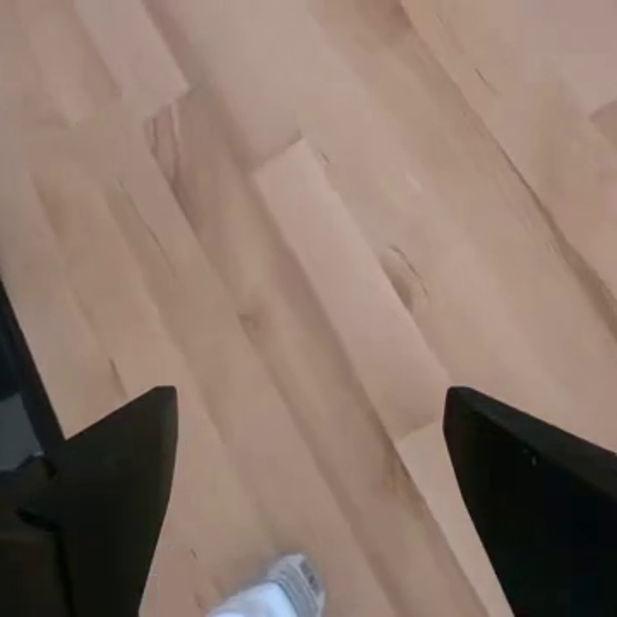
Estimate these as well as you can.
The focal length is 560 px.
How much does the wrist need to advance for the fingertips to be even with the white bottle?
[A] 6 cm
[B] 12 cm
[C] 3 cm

[B] 12 cm

